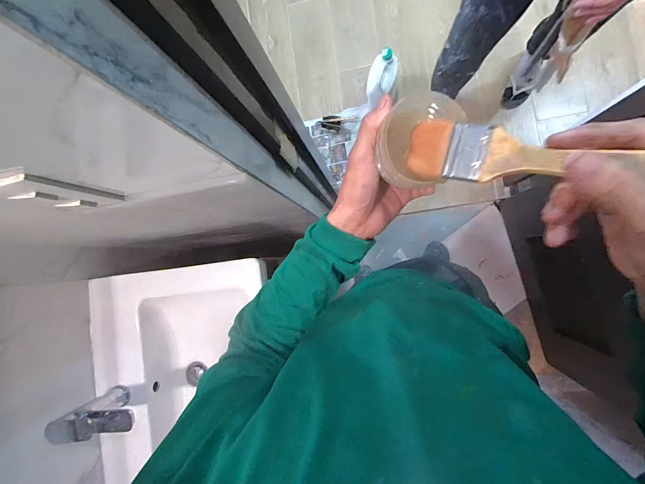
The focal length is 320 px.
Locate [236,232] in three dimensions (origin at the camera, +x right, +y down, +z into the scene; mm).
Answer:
(-327, -34, 1213)

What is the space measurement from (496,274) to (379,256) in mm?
521

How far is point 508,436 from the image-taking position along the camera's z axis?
0.778 feet

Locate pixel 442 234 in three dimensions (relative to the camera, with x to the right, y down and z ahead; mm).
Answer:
(550, -35, 1448)

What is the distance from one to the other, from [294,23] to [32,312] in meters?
1.747

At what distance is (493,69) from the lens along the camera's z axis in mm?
1430

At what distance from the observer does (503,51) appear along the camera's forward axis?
1.398m

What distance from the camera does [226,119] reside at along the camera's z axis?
336 mm

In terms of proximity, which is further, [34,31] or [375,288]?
[375,288]

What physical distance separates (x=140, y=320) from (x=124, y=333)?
0.068 meters

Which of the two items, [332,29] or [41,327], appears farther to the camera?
[332,29]

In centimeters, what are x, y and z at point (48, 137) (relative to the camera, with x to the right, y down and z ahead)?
(-52.1, -19.8, 60.5)

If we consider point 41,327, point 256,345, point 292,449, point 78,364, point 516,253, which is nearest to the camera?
point 292,449

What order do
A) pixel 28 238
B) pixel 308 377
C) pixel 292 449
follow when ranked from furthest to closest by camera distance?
pixel 28 238
pixel 308 377
pixel 292 449

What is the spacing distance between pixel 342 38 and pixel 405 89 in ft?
1.394

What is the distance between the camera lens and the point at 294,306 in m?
0.384

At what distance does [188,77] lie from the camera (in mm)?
268

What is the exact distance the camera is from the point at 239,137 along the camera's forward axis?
369 millimetres

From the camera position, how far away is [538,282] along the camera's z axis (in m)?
1.298

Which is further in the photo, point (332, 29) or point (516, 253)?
point (332, 29)

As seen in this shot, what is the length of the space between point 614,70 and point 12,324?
7.347 feet

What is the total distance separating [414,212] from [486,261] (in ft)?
1.271

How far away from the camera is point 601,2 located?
0.592 metres
